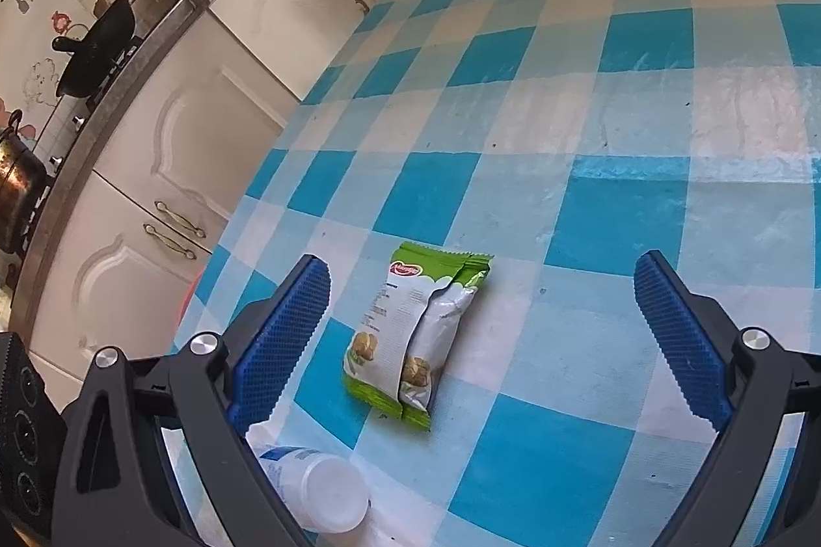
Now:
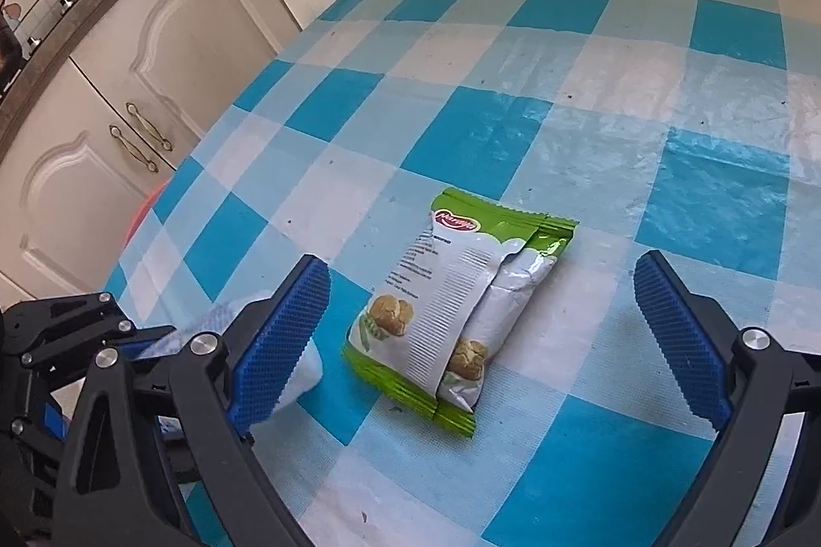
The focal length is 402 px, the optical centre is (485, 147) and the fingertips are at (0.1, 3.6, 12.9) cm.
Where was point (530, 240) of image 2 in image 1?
[456, 276]
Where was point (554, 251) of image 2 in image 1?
[474, 282]
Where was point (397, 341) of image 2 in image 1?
[370, 364]
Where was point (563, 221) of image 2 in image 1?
[482, 257]
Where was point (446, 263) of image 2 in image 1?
[395, 303]
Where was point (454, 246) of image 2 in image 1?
[400, 289]
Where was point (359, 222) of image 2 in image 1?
[346, 280]
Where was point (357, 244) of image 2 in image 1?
[346, 298]
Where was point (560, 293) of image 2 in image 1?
[487, 314]
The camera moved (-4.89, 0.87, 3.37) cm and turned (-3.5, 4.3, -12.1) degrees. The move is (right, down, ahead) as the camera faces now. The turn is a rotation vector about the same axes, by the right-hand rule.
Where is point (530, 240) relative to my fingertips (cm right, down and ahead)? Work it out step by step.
Match in image 1: (456, 276)
Lens distortion: small
Without the rotation = (456, 276) rotated by (3.5, -4.3, 12.1) degrees = (403, 239)
Parallax in x = 403 - 530 = -127 px
Pixels from centre = 403 - 485 = -82 px
Depth = (focal length × move right - pixels from centre × move ahead) / parallax = (402 × (-4.89) - (-82) × 3.37) / (-127) = (-1965.78 - (-276.34)) / (-127) = -1689.44 / (-127) = 13.3 cm
Right of the camera = (x - centre x) × depth / focal length = (530 - 485) × 13.3 / 402 = 1.5 cm
Down from the camera = (y - centre y) × depth / focal length = (240 - 147) × 13.3 / 402 = 3.1 cm
Offset = (right, down, depth) - fingertips = (1.5, 3.1, 13.3) - (0.1, 3.6, 12.9) = (1.4, -0.5, 0.4) cm
Between the fingers? yes
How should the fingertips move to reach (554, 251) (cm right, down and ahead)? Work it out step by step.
Match in image 1: (474, 282)
Lens distortion: small
Without the rotation = (474, 282) rotated by (3.5, -4.3, 12.1) degrees = (419, 248)
Parallax in x = 419 - 554 = -135 px
Pixels from centre = 419 - 485 = -66 px
Depth = (focal length × move right - pixels from centre × move ahead) / parallax = (402 × (-4.89) - (-66) × 3.37) / (-135) = (-1965.78 - (-222.42)) / (-135) = -1743.36 / (-135) = 12.9 cm
Right of the camera ≈ 2.3 cm
Down from the camera ≈ 3.5 cm
Offset = (right, down, depth) - fingertips = (2.3, 3.5, 12.9) - (0.1, 3.6, 12.9) = (2.2, -0.1, 0.0) cm
Between the fingers? maybe
